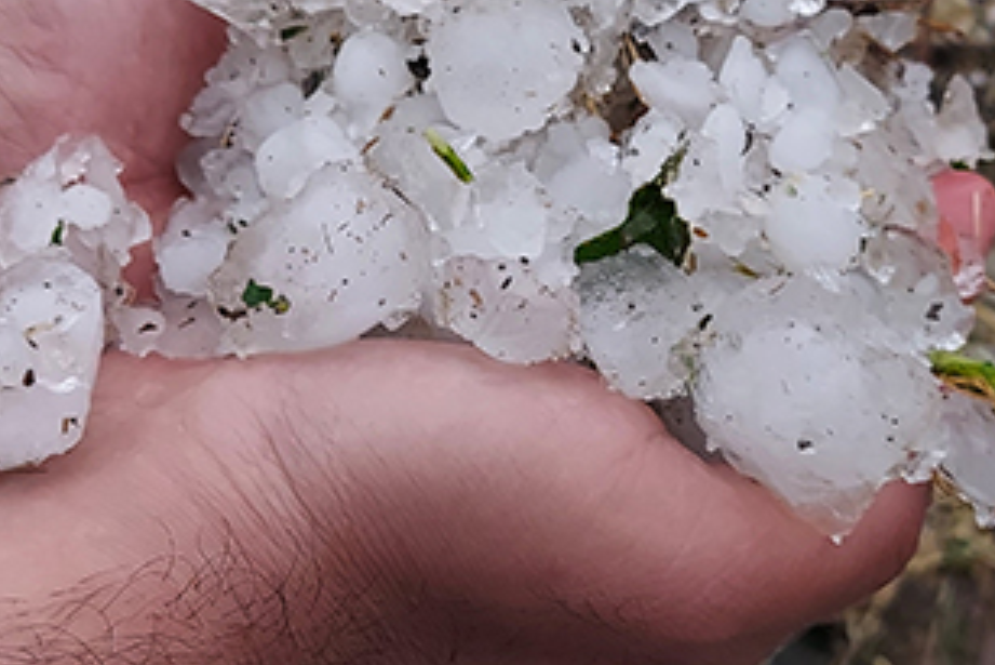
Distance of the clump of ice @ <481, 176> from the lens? 28.0 cm
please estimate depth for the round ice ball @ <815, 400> 25.9 cm
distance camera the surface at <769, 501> 27.1 cm
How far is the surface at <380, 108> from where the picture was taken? 29.4 cm
